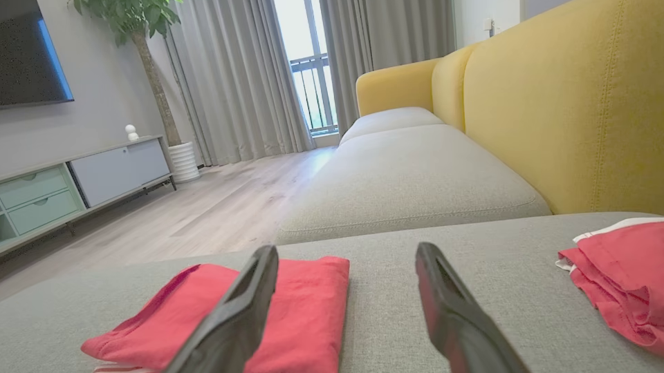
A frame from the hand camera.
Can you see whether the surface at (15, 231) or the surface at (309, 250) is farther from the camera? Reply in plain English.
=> I think the surface at (15, 231).
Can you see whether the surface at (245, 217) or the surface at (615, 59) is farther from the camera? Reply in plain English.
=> I think the surface at (245, 217).
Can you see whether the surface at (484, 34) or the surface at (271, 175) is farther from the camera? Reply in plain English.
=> I think the surface at (271, 175).
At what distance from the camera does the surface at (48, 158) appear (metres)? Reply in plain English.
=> 2.36 m, roughly.
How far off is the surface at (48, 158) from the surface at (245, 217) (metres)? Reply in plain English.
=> The distance is about 1.54 m.
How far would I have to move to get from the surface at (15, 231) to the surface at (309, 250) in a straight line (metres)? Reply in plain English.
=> 2.10 m
